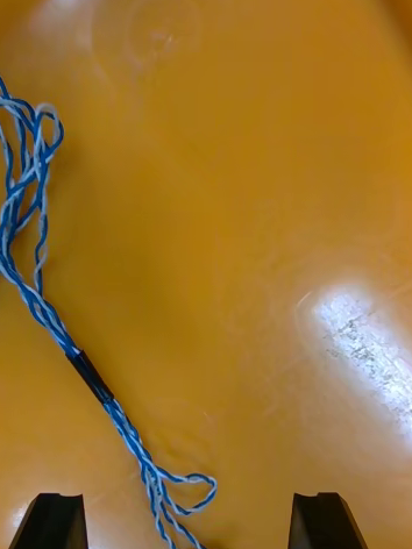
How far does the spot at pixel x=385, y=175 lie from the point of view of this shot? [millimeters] Roughly 144 mm from the viewpoint.
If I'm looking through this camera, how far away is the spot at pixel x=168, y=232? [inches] Approximately 5.6 in.
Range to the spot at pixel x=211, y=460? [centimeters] That's 16.3 cm.
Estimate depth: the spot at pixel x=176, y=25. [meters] Roughly 0.128 m.
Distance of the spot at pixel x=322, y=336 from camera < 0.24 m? Yes.
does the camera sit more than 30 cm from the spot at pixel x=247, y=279 No.
